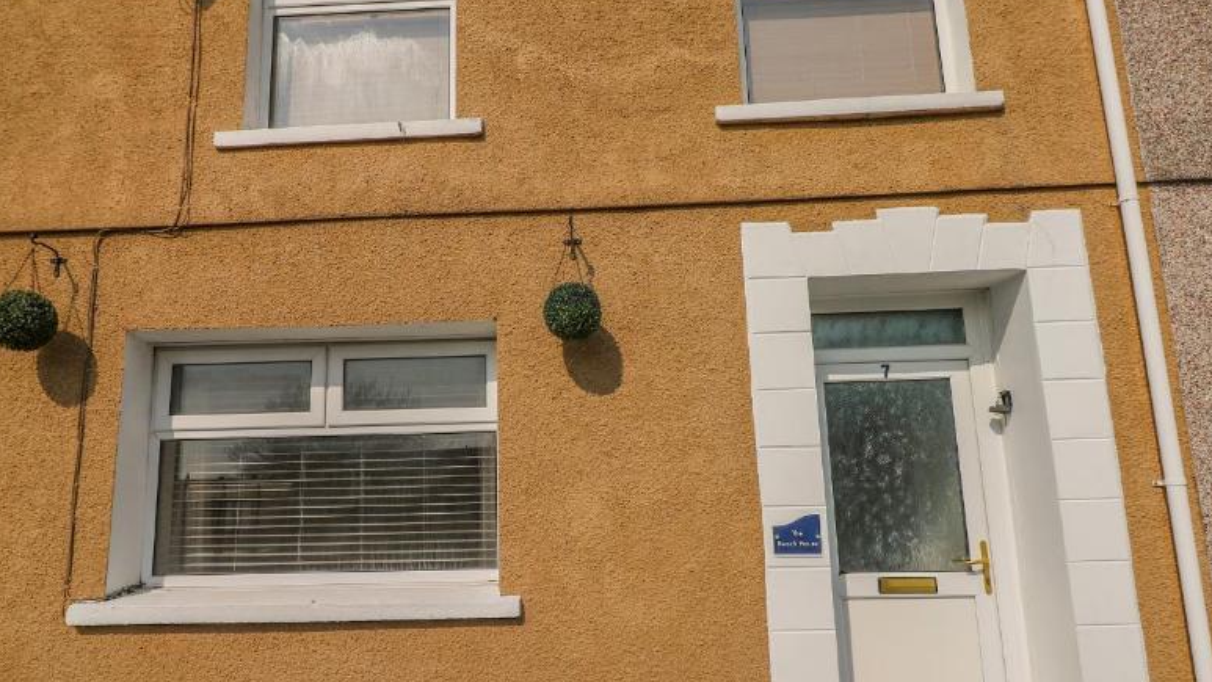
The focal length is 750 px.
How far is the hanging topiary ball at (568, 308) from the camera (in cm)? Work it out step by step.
Edge pixels: (572, 281), (572, 342)
Real size ≈ 27.5 cm
Size in the image = 342 − 281 = 61 px
Depth = focal length × real size / size in the image = 750 × 27.5 / 61 = 338.1 cm
